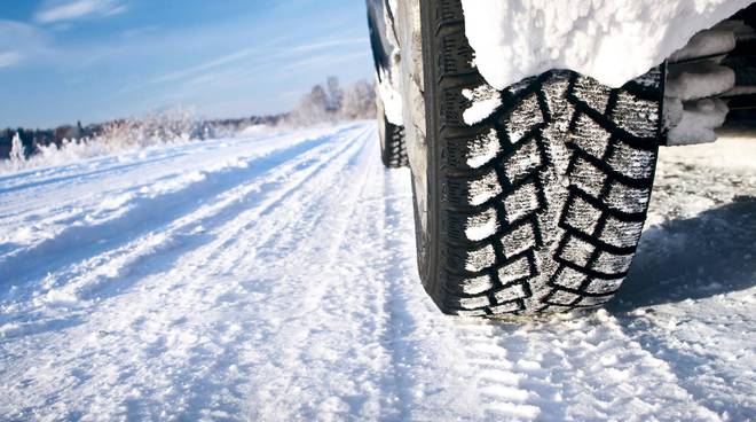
<question>Find the distance between the snow-covered tire at 391,140 and the camera.</question>
<answer>About 73.4 inches</answer>
<question>Let me know the depth of the spot at pixel 533,272.</question>
<answer>About 26.1 inches</answer>
<question>Checking: how far is the spot at pixel 488,259 from my camera right now?</question>
<answer>About 25.9 inches</answer>
<question>depth of the tread block at 524,118</question>
<answer>About 24.2 inches</answer>
<question>What distance separates the spot at pixel 592,49 from the camera?</question>
<answer>About 23.2 inches</answer>
